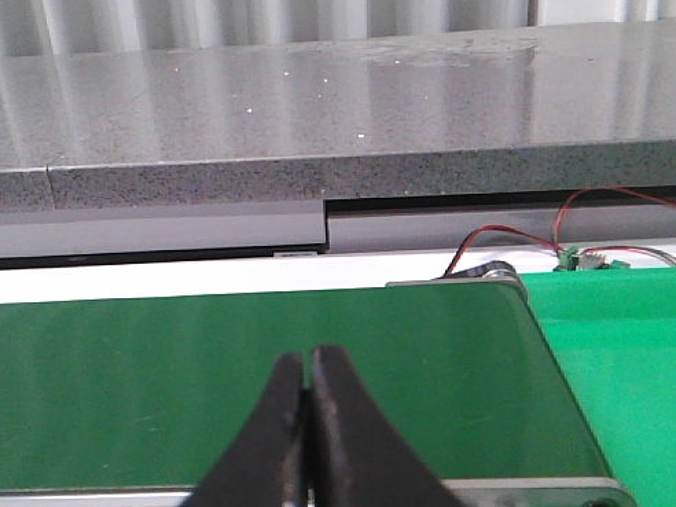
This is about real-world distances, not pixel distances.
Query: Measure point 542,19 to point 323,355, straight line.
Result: Close to 102.1 cm.
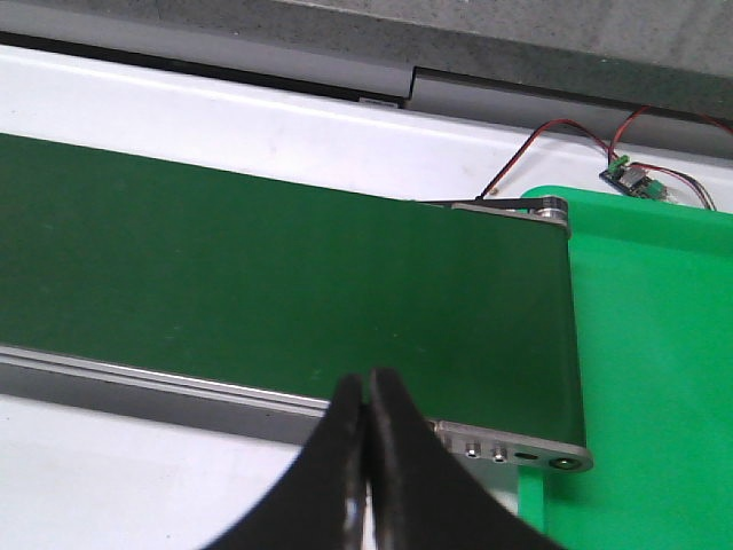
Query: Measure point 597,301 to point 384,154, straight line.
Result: Close to 21.3 cm.
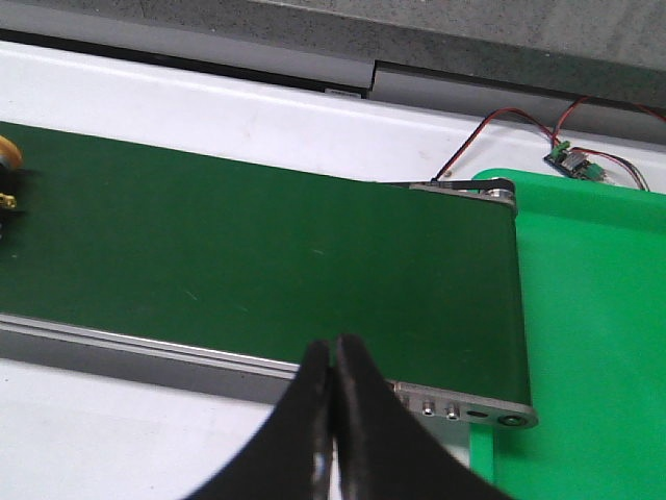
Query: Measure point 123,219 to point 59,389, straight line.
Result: Close to 11.6 cm.
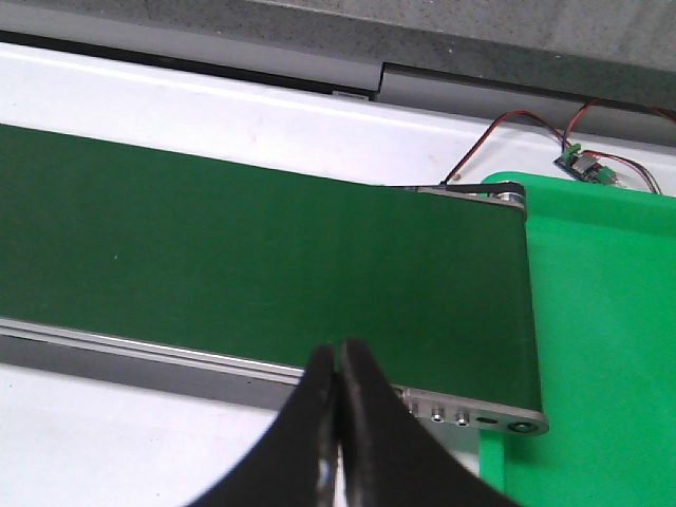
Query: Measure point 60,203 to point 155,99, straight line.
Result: Close to 20.4 cm.
